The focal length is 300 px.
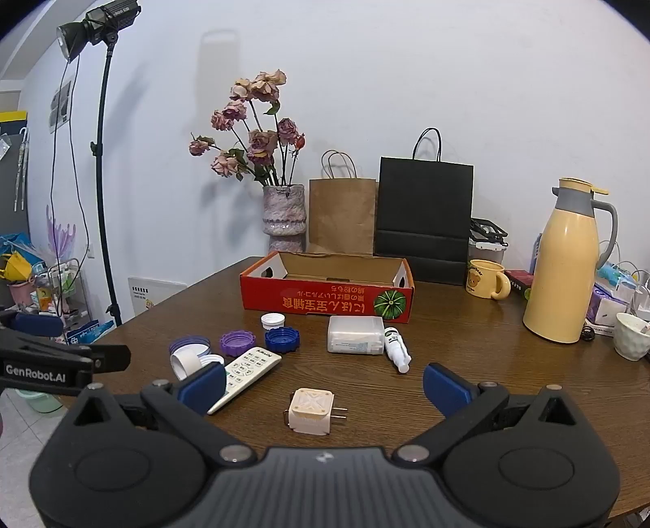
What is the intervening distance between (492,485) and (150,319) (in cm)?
61.1

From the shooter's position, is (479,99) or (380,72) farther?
(380,72)

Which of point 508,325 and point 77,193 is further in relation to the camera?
point 77,193

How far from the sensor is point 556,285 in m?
0.438

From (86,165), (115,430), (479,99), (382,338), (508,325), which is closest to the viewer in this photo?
(115,430)

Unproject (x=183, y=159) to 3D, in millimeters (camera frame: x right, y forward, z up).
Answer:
(-546, 984, 513)

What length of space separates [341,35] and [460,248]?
0.761 metres

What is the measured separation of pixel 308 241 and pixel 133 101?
1080mm

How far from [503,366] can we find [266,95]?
0.702 metres

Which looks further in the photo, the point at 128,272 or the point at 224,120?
the point at 128,272

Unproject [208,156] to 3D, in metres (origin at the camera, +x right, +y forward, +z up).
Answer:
(-0.425, 0.953, 0.495)

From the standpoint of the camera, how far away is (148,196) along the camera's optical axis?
1085 mm

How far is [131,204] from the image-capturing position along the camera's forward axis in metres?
1.126

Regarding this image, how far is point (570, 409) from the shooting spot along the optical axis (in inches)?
2.43

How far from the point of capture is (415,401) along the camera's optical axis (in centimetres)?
33.9

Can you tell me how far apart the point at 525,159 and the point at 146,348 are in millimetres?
1037

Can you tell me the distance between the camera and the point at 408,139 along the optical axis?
76.8cm

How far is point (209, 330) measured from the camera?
1.642ft

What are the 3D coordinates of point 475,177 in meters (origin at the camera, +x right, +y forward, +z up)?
(0.429, 0.751, 0.335)

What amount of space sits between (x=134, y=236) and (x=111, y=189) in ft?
0.972

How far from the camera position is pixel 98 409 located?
6.5 cm

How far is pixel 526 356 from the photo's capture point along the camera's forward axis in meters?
0.420

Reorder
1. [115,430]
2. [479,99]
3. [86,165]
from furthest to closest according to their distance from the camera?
1. [86,165]
2. [479,99]
3. [115,430]
